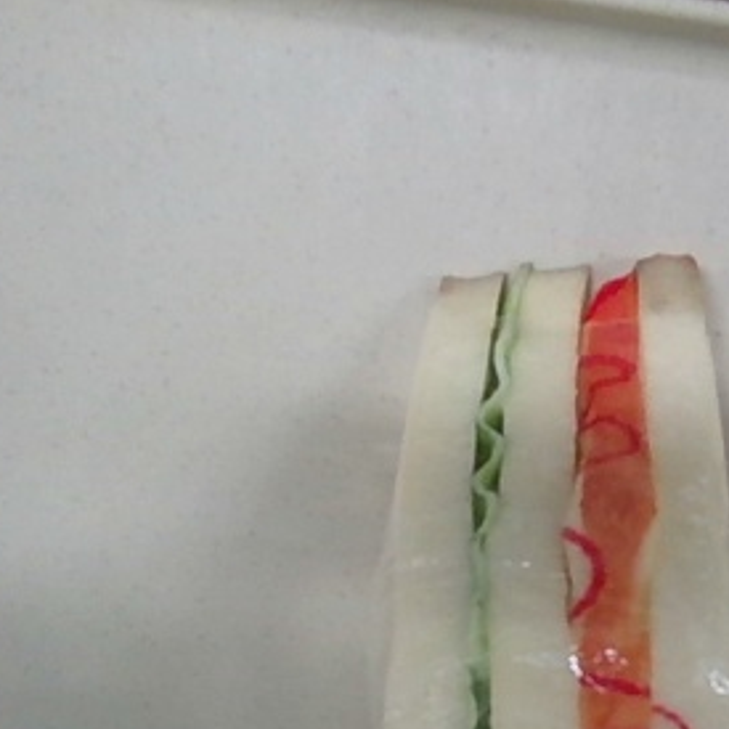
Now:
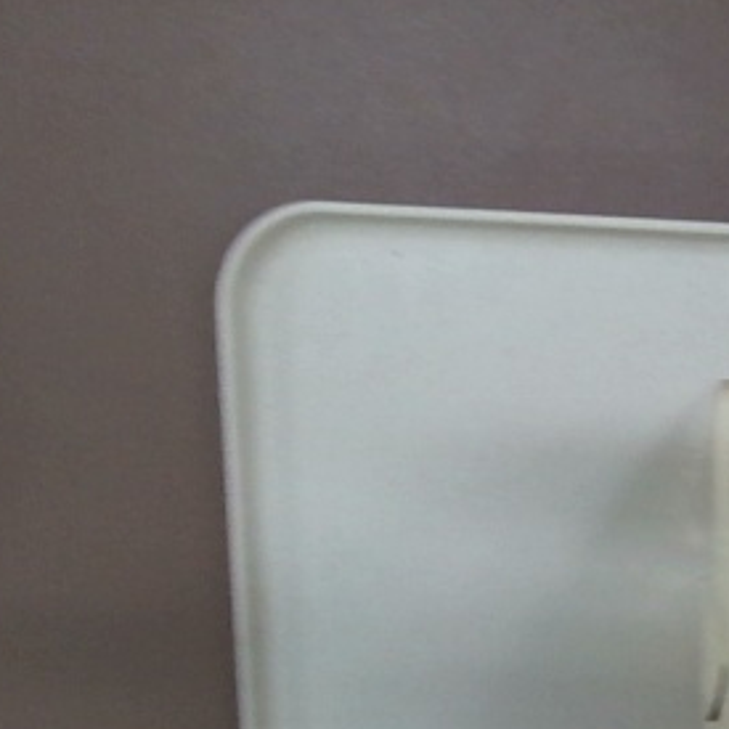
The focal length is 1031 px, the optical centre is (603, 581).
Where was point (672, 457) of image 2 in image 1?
[355, 410]
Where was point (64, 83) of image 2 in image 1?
out of view
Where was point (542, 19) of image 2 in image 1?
out of view
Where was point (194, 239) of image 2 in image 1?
out of view
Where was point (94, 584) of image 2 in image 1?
out of view
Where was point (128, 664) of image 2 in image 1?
out of view
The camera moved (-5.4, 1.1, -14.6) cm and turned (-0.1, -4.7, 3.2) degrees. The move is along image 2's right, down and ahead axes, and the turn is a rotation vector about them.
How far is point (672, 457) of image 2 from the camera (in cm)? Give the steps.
In image 1: (355, 410)
Lens distortion: small
Corrected for the turn = (355, 410) rotated by (0.1, 4.7, -3.2) degrees = (434, 423)
Parallax in x = 434 - 672 = -238 px
Pixels from centre = 434 - 603 = -169 px
Depth = (focal length · move right - pixels from centre · move ahead) / parallax = (1031 · (-5.4) - (-169) · (-14.6)) / (-238) = (-5567.4 - 2467.4) / (-238) = -8034.8 / (-238) = 33.8 cm
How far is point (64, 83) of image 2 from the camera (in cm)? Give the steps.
In image 1: out of view, so can't triangulate
Depth ≈ 31.7 cm
